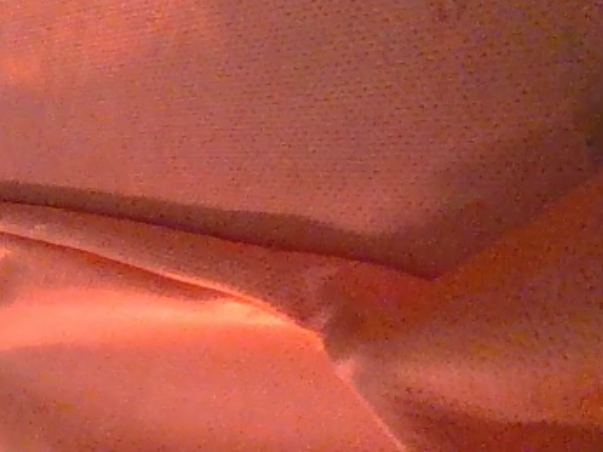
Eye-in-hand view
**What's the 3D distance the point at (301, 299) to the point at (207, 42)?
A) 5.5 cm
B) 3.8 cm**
A

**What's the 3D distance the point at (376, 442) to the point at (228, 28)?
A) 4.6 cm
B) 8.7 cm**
B

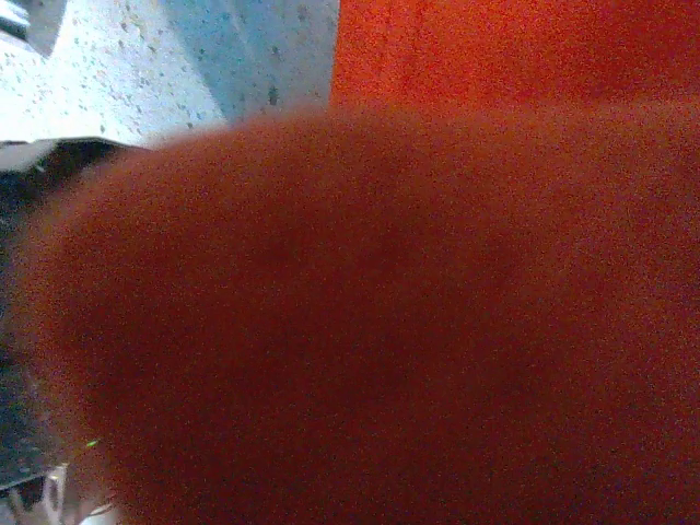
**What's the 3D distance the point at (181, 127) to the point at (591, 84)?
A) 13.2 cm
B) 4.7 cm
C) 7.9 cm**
A

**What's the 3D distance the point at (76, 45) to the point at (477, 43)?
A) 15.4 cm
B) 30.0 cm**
A

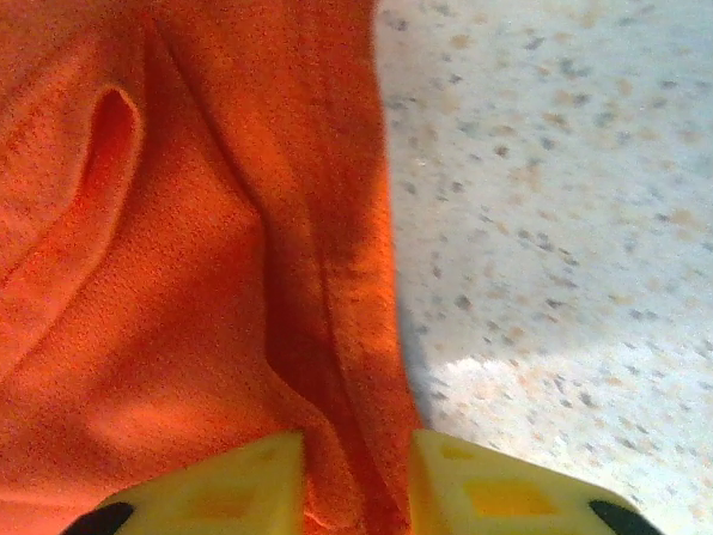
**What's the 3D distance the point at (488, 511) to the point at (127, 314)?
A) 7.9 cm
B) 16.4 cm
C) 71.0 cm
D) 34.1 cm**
A

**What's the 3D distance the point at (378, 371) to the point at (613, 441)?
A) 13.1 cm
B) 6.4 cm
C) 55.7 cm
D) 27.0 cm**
B

